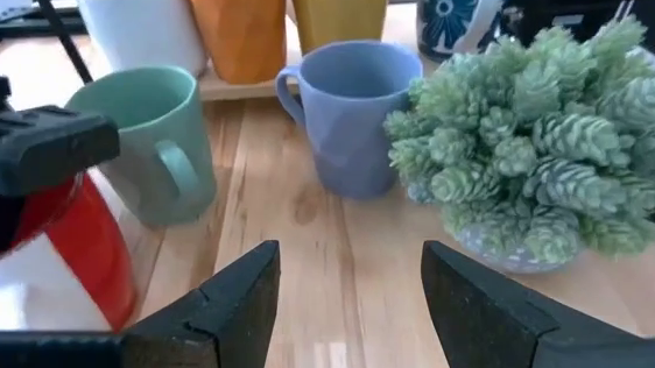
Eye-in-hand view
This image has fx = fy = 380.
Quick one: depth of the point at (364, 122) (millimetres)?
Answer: 253 millimetres
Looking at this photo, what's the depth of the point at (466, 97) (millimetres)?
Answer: 194 millimetres
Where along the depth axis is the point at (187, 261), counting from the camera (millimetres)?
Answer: 272 millimetres
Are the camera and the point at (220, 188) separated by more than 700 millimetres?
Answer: No
